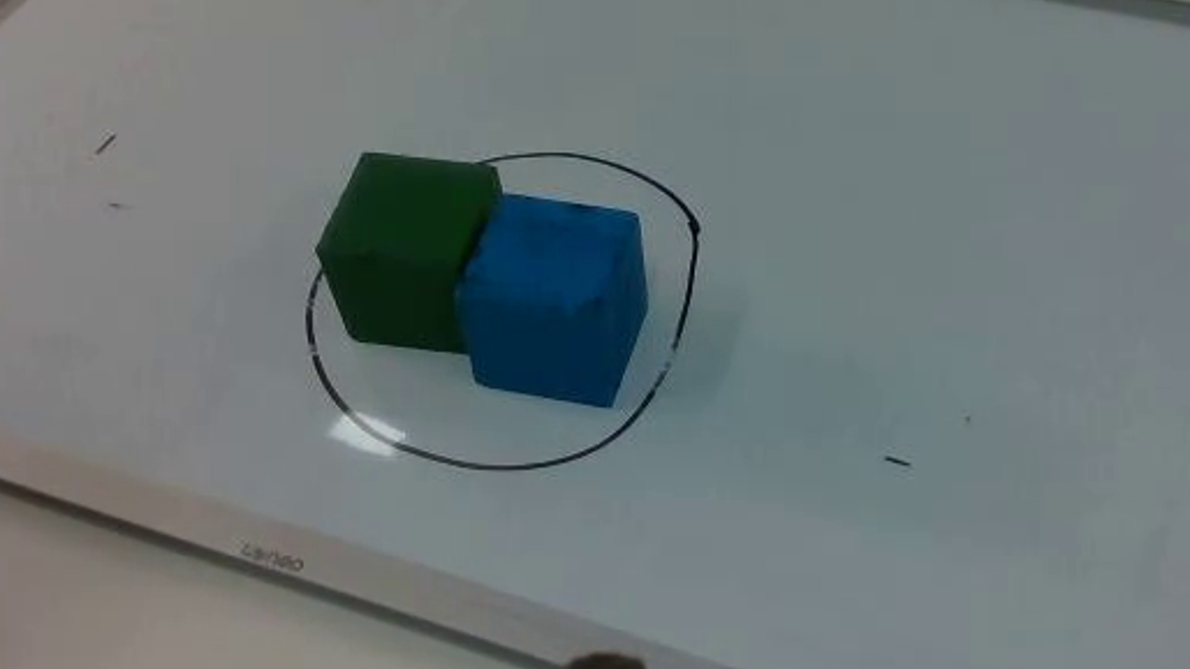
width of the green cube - 5.2 cm
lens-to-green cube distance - 46.9 cm
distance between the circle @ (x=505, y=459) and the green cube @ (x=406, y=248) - 7.8 cm
